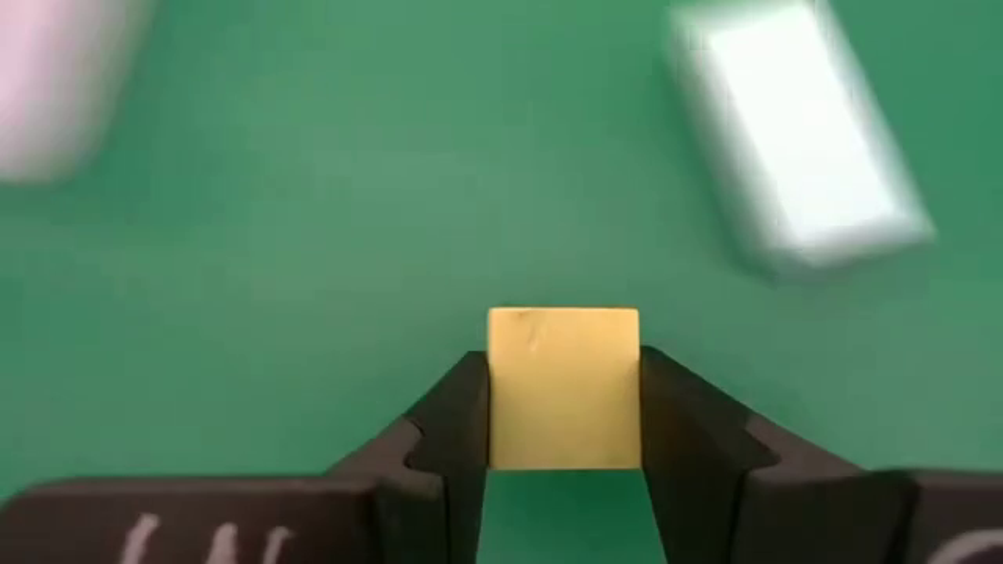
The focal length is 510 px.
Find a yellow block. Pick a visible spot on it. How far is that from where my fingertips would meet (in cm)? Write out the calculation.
Where the fingertips would meet: pixel (552, 371), depth ≈ 10.9 cm
Yellow block: pixel (561, 350), depth ≈ 9.5 cm
Forward = object depth − fingertip depth = 9.5 − 10.9 = -1.4 cm
Right of the fingertips ≈ 0.0 cm
Down from the fingertips ≈ -0.6 cm
Straight-line distance = √(forward² + right² + down²) = √((-1.4)² + 0.0² + (-0.6)²) = 1.5 cm
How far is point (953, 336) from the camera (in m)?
0.114
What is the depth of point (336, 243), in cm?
13.6
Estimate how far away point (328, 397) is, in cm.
13.0
